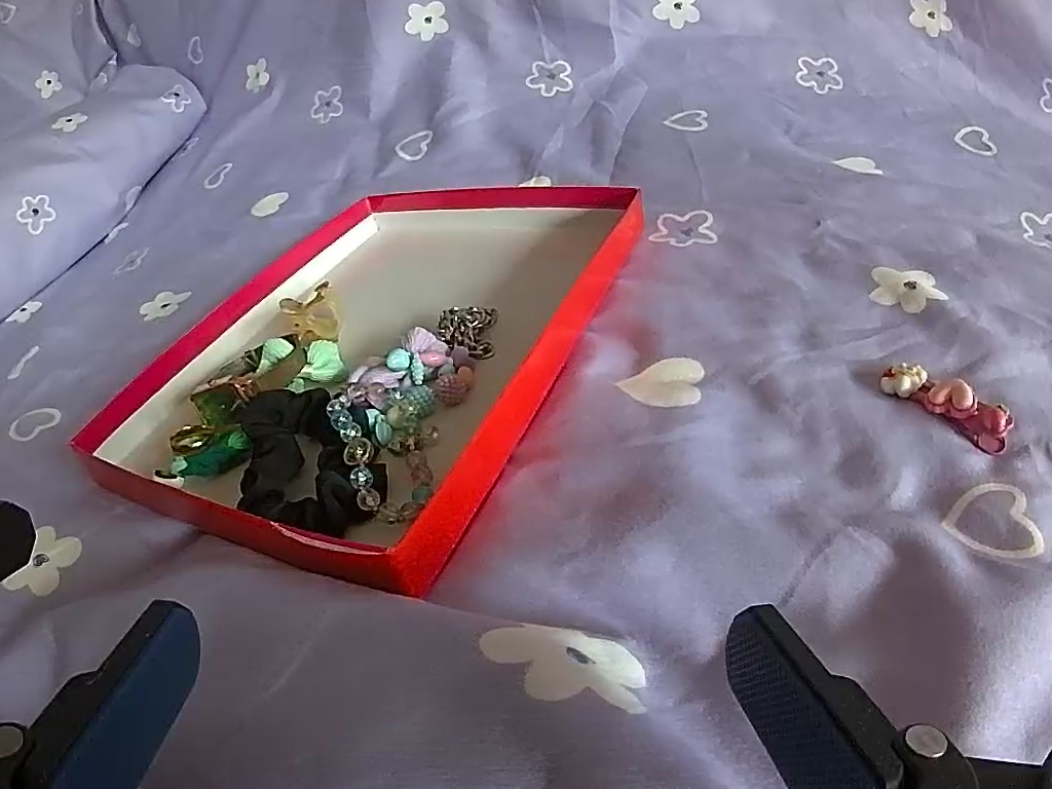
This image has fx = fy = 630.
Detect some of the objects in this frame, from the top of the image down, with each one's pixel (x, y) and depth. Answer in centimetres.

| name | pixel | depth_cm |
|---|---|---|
| pastel hair tie | [422, 355] | 28.3 |
| black scrunchie | [273, 420] | 26.6 |
| pink hair clip | [988, 426] | 16.6 |
| red box lid | [411, 565] | 18.3 |

